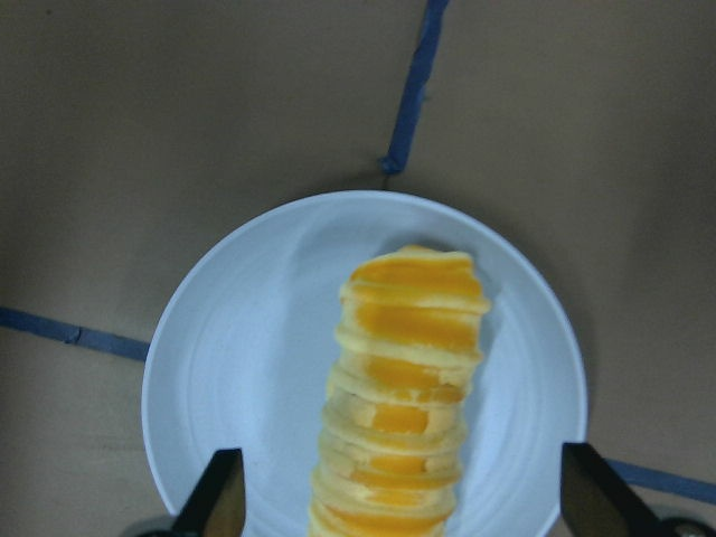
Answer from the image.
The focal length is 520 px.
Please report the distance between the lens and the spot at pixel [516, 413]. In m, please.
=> 0.25 m
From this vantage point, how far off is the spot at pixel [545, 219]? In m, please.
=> 0.25 m
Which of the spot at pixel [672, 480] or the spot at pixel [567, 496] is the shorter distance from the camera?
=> the spot at pixel [567, 496]
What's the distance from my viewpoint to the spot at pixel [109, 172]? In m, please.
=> 0.26 m
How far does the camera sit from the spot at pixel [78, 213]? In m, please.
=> 0.26 m
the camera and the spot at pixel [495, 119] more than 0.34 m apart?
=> no
